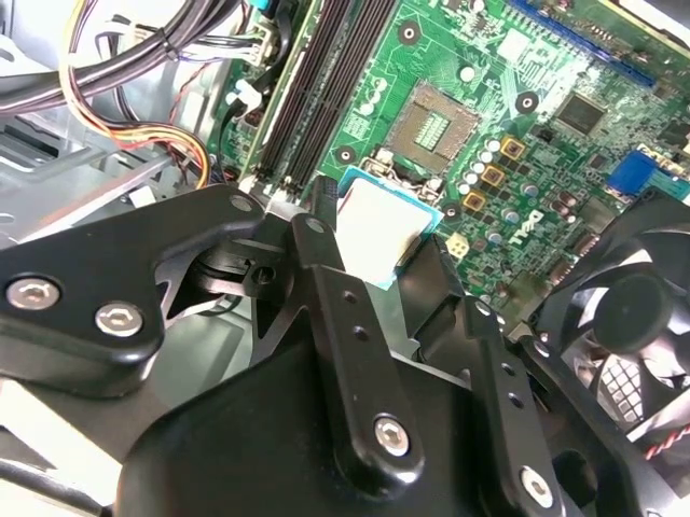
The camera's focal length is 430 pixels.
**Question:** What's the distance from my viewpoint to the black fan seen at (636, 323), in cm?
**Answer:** 17.1 centimetres or so.

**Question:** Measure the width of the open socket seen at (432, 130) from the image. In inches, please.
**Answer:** Around 1.6 inches, I'd say.

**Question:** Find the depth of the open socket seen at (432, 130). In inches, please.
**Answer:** It's roughly 9.7 inches from the lens.

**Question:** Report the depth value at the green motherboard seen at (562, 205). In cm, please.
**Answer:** About 25.8 centimetres from the camera.

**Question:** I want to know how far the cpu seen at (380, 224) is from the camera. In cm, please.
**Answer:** Roughly 15.4 centimetres.

